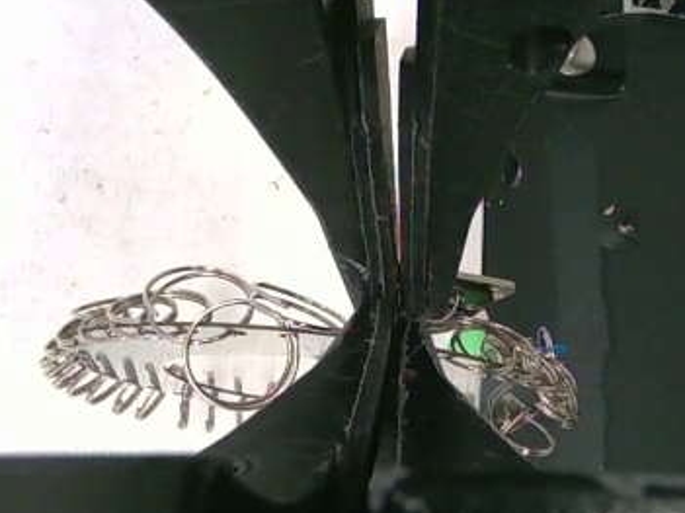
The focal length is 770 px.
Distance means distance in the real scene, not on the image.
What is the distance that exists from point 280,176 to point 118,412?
135mm

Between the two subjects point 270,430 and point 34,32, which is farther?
point 34,32

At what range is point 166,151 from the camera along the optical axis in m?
0.392

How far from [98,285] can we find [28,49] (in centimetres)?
13.1

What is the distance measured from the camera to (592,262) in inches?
15.38

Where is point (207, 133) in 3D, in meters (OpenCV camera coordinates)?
(-0.067, -0.062, 0.396)

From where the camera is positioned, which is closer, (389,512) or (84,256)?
(389,512)

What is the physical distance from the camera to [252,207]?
38.7 centimetres

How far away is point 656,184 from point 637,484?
16.14 inches

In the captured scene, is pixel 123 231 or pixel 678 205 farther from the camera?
pixel 678 205

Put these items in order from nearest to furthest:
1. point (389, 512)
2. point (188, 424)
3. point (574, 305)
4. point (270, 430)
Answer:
point (389, 512), point (270, 430), point (188, 424), point (574, 305)

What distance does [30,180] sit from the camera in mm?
383

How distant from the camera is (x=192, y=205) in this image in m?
0.385

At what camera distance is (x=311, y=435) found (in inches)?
3.38

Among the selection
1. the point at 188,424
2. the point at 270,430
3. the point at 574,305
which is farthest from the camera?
the point at 574,305

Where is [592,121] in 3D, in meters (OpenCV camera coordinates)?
(0.139, -0.075, 0.414)

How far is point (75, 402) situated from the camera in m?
0.355

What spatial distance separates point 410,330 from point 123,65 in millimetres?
321

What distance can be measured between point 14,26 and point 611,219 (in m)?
0.326

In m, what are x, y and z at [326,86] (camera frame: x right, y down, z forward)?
(-0.002, -0.019, 0.087)

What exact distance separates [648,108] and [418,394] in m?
0.375

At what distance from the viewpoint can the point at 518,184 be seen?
0.401 meters

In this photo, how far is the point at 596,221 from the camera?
1.304ft
